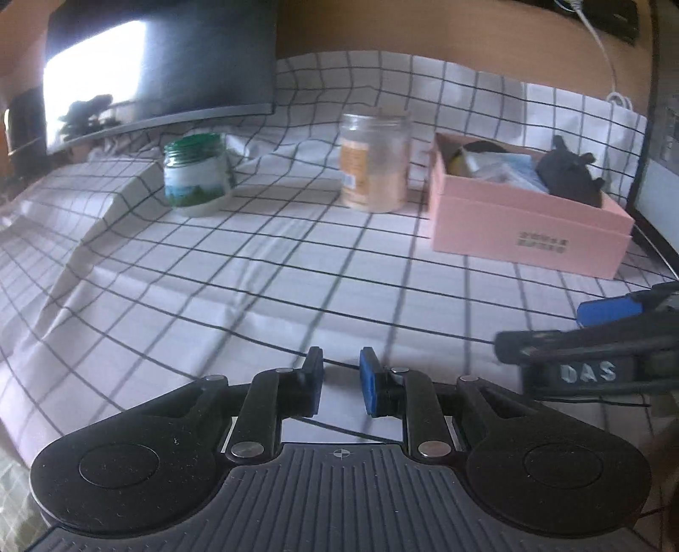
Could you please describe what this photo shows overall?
A dark robotic gripper is held over a surface covered by a white cloth with a dark grid pattern. Towards the back are a jar with a green lid, a clear jar with an orange label, and an open pink box filled with assorted items. A dark screen stands at the upper left, and part of another dark device marked "DAS" reaches in from the right.
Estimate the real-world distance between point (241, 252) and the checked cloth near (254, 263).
approximately 2.3 cm
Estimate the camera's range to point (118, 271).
approximately 24.0 cm
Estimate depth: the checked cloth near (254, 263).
approximately 25.1 cm
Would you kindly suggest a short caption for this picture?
Gripper facing a cloth-covered tabletop
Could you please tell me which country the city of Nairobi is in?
Kenya
